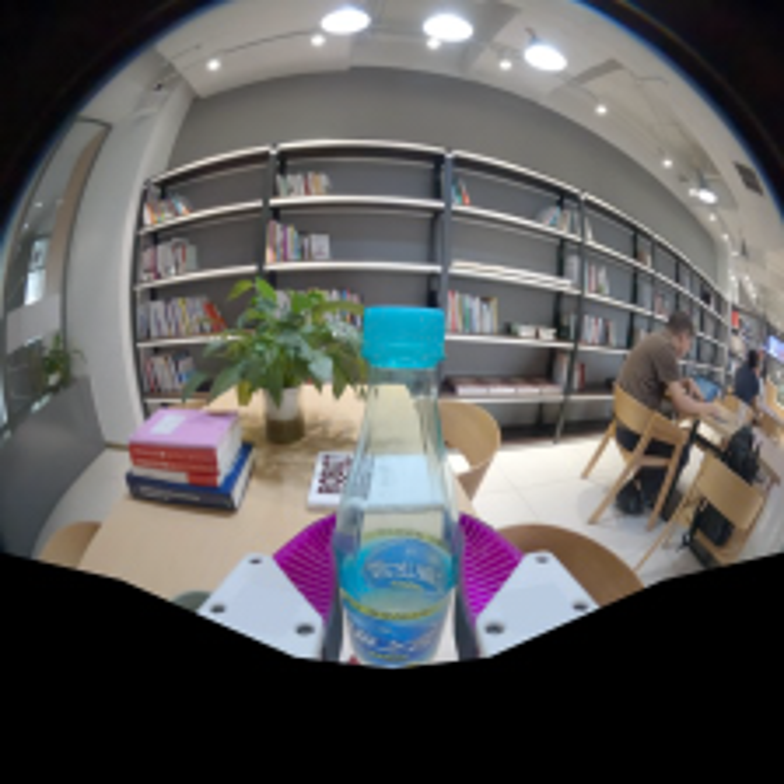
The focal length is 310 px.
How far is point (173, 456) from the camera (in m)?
0.393
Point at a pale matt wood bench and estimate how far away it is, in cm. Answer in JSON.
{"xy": [211, 526], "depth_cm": 38.0}
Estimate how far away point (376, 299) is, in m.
1.994
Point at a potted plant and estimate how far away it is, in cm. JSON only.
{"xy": [281, 341], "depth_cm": 50.2}
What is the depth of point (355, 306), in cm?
66.8
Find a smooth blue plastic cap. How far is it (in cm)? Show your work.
Pixel: (404, 341)
Opposite edges: (404, 309), (404, 369)
Size in pixels = 369 - 309 = 60 px
Physical size ≈ 2.1 cm
Distance from the camera = focal length * physical size / size in pixels = 310 * 2.1 / 60 = 10.8 cm
